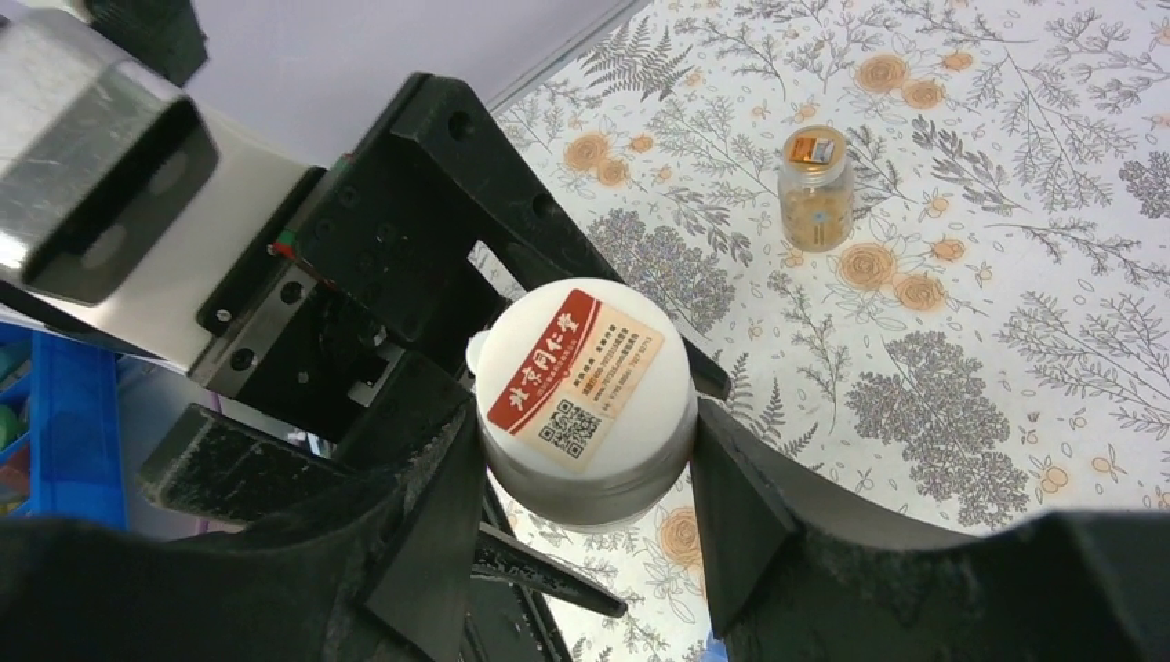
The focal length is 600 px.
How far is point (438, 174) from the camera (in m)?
0.153
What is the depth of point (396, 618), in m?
0.079
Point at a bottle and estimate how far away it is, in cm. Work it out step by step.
Location: (814, 166)
Edge pixels: (780, 188), (853, 188)
Apparent size = 853 − 780 = 73 px
True size ≈ 4.8 cm
Distance from the camera = focal length × true size ÷ apparent size = 600 × 4.8 ÷ 73 = 39.5 cm
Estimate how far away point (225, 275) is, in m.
0.142
